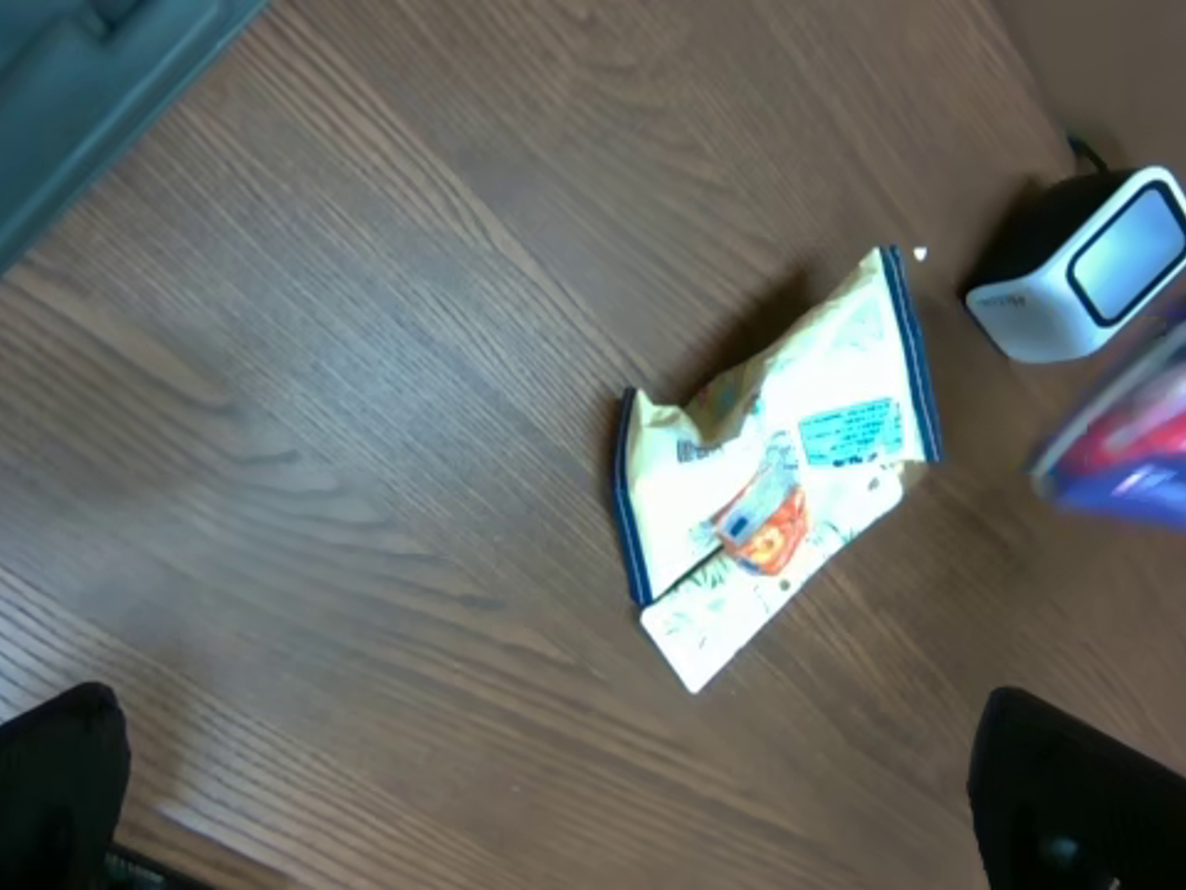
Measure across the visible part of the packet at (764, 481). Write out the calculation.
True size ≈ 21.4 cm
Edge pixels: (626, 562), (930, 387)
Size in the image = √((930 − 626)² + (562 − 387)²) = 351 px
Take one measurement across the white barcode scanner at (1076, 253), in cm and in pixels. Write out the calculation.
True size ≈ 10.5 cm
Edge pixels: (1024, 207), (1139, 308)
Size in the image = √((1139 − 1024)² + (308 − 207)²) = 153 px
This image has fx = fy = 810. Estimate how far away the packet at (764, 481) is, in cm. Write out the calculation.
Depth = focal length × true size / size in the image = 810 × 21.4 / 351 = 49.4 cm
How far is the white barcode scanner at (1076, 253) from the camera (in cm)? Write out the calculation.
Depth = focal length × true size / size in the image = 810 × 10.5 / 153 = 55.6 cm
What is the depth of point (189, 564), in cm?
38.9
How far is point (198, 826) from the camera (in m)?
0.406
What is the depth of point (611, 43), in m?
0.445
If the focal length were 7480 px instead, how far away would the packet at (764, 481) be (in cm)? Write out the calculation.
Depth = focal length × true size / size in the image = 7480 × 21.4 / 351 = 456.0 cm
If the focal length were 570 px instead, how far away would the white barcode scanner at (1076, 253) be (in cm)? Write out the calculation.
Depth = focal length × true size / size in the image = 570 × 10.5 / 153 = 39.1 cm
